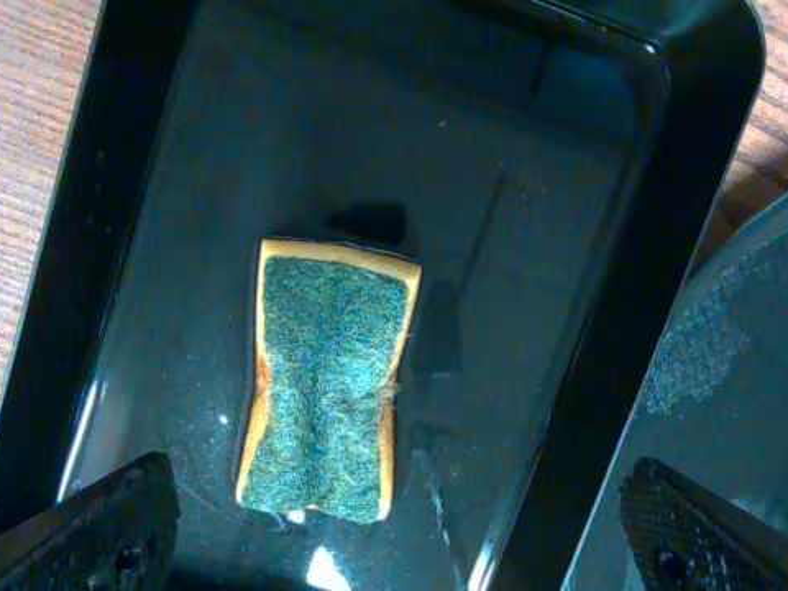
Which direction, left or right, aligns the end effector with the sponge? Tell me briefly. The sponge? left.
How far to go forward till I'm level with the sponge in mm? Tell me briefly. That'd be 74mm.
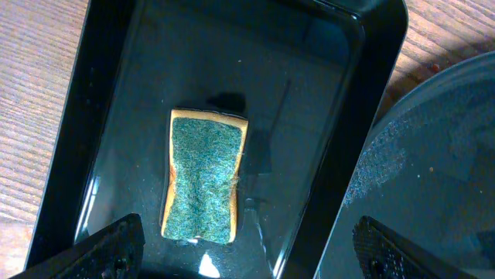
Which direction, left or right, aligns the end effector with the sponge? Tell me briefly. The sponge? left.
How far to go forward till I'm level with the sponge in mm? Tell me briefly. That'd be 75mm.
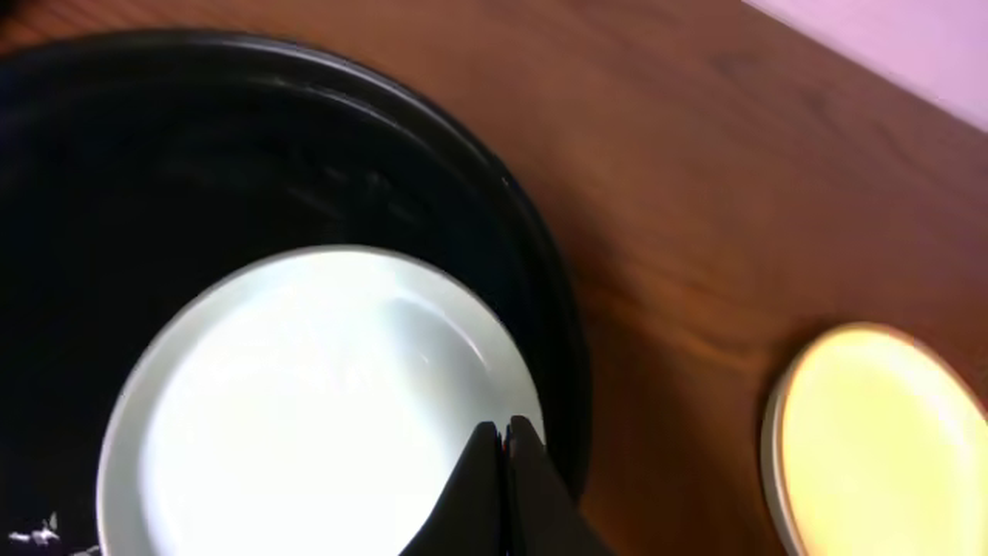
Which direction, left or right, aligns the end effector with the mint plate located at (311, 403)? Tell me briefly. The mint plate? left.
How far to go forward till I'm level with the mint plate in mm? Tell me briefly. That'd be 120mm.
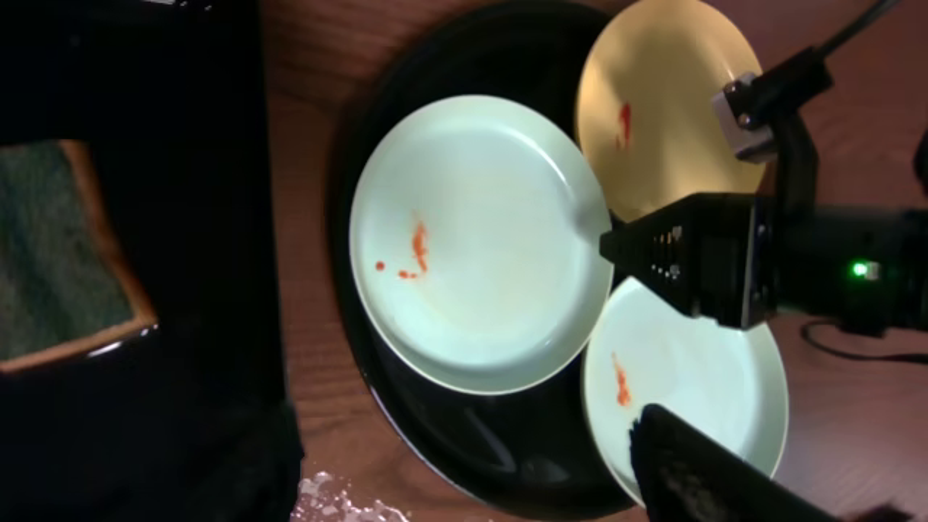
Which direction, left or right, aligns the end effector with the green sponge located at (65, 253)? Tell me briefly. The green sponge located at (65, 253)? left.
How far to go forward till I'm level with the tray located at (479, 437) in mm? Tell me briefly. That'd be 146mm.
